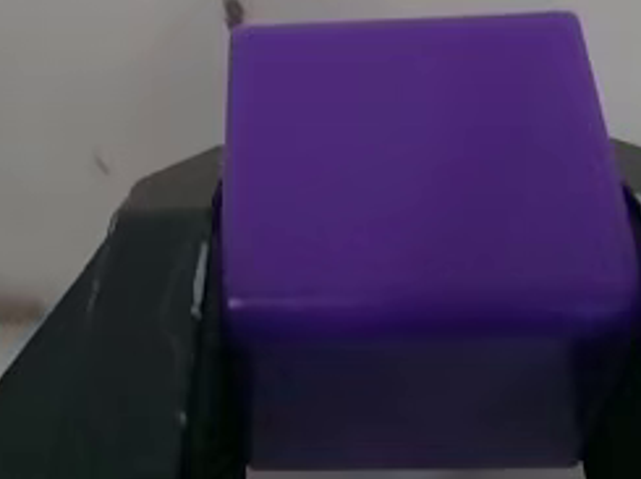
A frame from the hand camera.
[request] What's the actual width across the purple cube? Tell me briefly.
[reply] I'd say 2.8 centimetres.
[request] What depth does the camera see the purple cube at? Tell me briefly.
[reply] About 7.4 centimetres.
